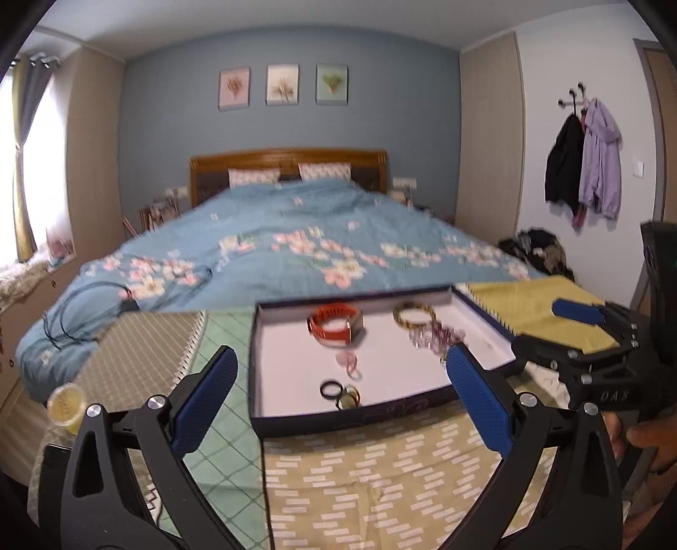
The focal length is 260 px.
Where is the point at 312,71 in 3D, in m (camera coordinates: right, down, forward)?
(-0.267, -1.843, 1.860)

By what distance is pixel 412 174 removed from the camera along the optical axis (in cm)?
240.3

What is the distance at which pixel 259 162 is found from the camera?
6.702 ft

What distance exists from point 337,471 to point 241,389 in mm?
125

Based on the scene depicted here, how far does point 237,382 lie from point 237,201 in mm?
1657

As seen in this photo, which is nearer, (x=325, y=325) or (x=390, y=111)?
(x=325, y=325)

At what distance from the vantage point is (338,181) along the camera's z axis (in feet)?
6.46

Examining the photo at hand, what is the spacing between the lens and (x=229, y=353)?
0.10 meters

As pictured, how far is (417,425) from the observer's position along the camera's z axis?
0.640 feet

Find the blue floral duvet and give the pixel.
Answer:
(296, 237)

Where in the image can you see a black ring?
(330,388)

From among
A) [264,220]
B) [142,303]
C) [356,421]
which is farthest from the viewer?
[264,220]

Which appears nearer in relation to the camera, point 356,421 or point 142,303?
point 356,421

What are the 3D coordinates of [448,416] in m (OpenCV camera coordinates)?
(0.099, 0.133, 0.200)

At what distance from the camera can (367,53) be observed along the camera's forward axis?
1.84 metres

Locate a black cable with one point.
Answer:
[106,296]

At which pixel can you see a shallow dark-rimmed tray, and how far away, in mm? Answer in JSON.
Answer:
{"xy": [356, 419], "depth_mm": 188}

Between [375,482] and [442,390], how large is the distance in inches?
3.88

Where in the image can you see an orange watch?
[334,326]

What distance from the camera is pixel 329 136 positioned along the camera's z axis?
7.030 feet

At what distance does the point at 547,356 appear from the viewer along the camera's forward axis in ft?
0.38

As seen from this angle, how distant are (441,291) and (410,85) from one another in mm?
2554

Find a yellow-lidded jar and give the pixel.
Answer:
[66, 406]
